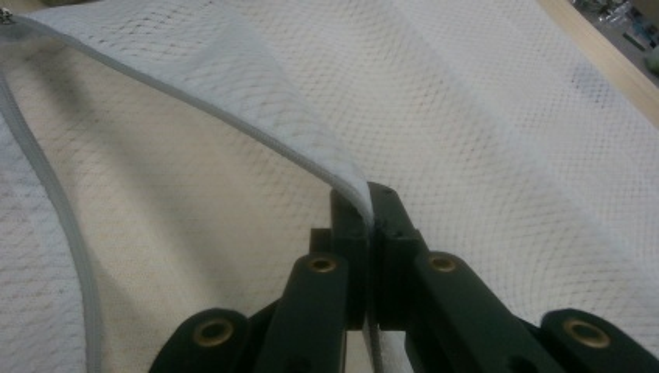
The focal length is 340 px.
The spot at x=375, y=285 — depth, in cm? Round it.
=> 8
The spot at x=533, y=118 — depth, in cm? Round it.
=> 26
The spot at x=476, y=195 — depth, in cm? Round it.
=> 22
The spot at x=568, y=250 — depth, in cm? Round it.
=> 21
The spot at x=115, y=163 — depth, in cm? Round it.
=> 16
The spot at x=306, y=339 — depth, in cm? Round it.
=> 5
